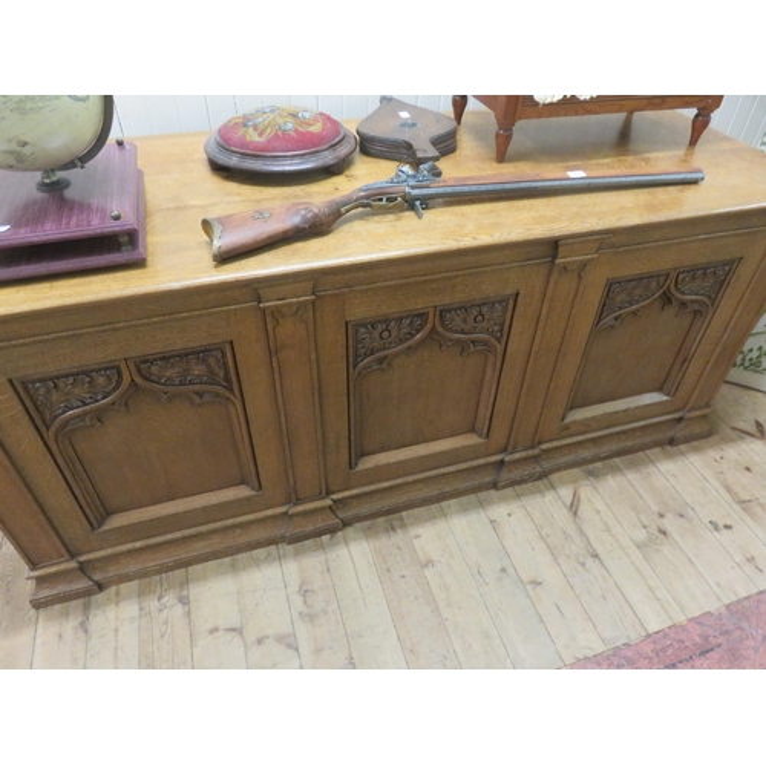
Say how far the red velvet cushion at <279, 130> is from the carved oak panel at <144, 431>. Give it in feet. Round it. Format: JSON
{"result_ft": 2}
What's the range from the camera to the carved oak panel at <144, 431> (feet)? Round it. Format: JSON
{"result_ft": 5}
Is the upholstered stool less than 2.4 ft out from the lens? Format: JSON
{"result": false}
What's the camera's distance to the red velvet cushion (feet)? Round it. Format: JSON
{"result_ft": 6}
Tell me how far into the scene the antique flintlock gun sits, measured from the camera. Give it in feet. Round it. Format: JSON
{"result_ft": 5}
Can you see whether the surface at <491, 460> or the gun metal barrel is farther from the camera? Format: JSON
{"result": "surface at <491, 460>"}
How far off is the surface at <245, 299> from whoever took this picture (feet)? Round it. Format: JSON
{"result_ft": 5}
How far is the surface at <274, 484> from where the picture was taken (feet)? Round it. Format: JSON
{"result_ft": 6}
